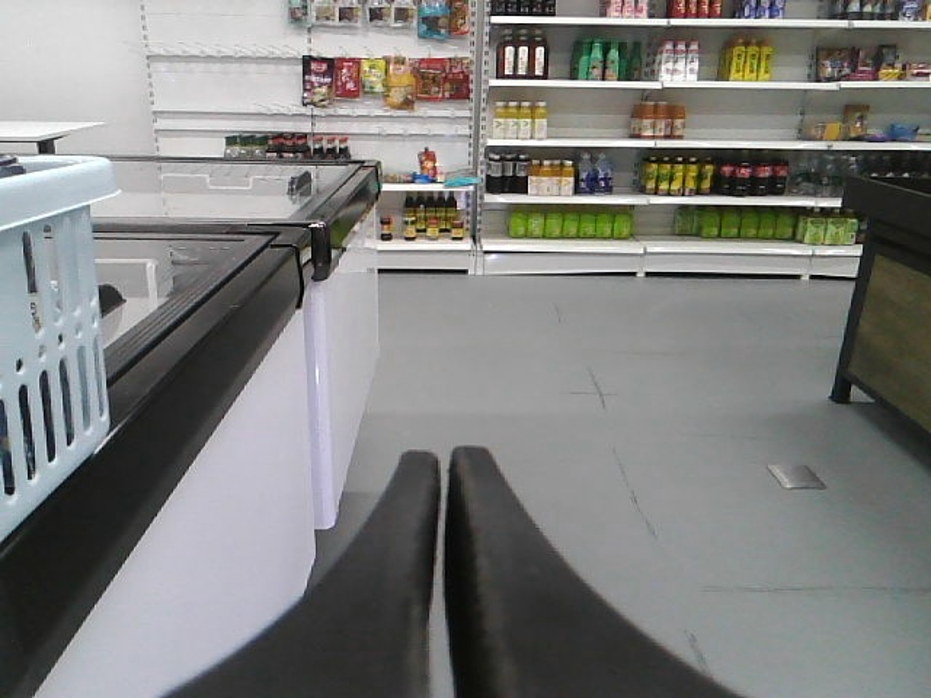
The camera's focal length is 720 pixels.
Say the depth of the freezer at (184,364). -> 52.1cm
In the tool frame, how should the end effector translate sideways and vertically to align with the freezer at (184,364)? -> left 18.5cm; down 15.1cm
